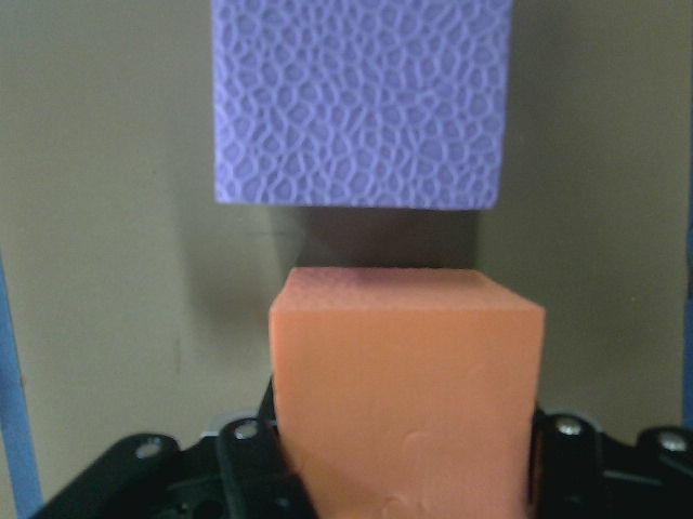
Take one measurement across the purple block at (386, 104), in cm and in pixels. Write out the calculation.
Real size ≈ 5.8 cm
Edge pixels: (214, 104), (504, 104)
Size in pixels = 504 - 214 = 290 px
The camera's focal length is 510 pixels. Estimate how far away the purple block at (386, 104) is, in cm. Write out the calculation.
Depth = focal length * real size / size in pixels = 510 * 5.8 / 290 = 10.2 cm
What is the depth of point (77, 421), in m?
0.178
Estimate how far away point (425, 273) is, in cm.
16.3
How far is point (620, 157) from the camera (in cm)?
17.0
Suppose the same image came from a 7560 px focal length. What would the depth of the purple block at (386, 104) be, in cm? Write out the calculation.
Depth = focal length * real size / size in pixels = 7560 * 5.8 / 290 = 151.2 cm
